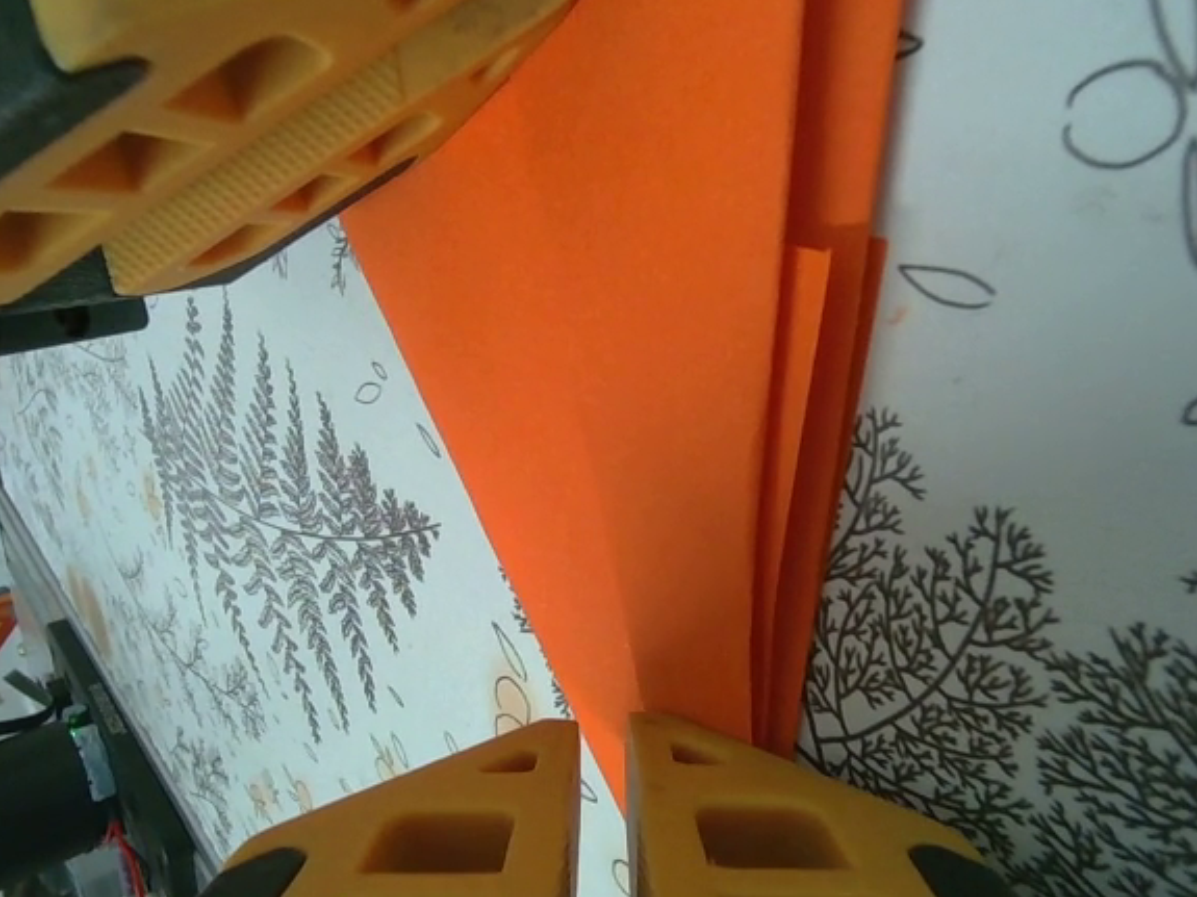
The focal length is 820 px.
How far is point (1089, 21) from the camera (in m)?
0.052
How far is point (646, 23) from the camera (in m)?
0.071
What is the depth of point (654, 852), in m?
0.064
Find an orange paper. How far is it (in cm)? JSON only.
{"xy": [608, 319], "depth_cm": 8.4}
